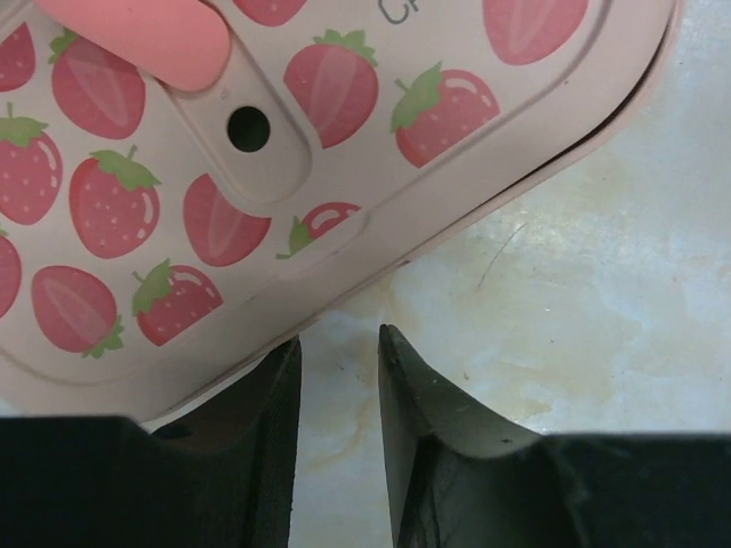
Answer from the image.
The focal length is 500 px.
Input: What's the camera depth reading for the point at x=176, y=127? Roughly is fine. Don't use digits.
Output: four inches
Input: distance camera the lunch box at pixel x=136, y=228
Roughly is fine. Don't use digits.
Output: four inches
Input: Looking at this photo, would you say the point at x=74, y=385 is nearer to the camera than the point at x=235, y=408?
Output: nope
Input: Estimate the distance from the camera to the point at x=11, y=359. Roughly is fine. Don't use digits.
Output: five inches
